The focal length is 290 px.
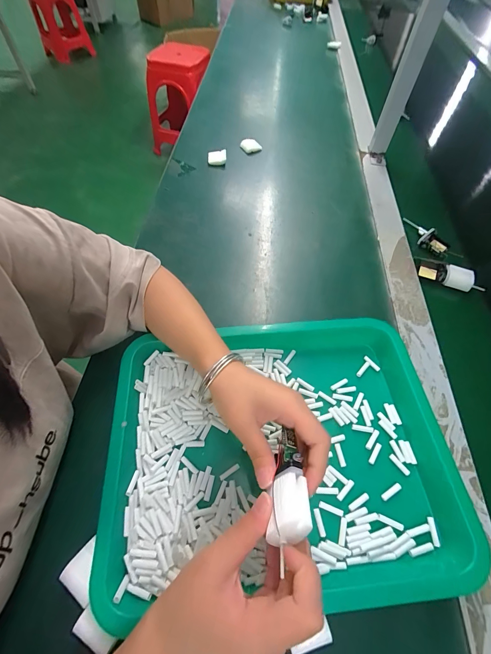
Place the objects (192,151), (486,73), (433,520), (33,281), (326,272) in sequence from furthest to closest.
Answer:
(486,73) > (192,151) > (326,272) > (433,520) > (33,281)

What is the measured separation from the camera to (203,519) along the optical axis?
0.887ft

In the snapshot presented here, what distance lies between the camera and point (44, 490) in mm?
259

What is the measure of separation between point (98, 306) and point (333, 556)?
32.7cm

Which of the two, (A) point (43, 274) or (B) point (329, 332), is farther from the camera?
(B) point (329, 332)

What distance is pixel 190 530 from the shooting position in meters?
0.264

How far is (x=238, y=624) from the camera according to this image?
0.533 ft

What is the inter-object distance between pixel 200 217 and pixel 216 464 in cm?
39.4

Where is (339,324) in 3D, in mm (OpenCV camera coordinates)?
(116, -3, 360)

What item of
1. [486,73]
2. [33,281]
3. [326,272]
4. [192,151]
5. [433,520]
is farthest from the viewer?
[486,73]

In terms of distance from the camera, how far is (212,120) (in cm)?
72.9

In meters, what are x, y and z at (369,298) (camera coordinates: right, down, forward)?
(0.177, -0.040, 0.415)

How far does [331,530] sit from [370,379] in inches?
6.55

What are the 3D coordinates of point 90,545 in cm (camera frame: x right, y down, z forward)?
(-13.5, 19.1, 25.4)

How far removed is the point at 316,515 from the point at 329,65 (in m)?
1.199

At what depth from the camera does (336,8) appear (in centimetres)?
111.7

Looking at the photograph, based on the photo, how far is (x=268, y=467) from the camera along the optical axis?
0.218 meters

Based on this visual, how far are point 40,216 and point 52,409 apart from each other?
0.574ft

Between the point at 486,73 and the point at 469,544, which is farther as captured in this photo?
the point at 486,73

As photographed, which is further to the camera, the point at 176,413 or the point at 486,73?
the point at 486,73

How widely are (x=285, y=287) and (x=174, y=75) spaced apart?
1.682 m

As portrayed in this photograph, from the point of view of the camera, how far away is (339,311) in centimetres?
40.5

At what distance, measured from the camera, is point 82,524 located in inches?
11.57
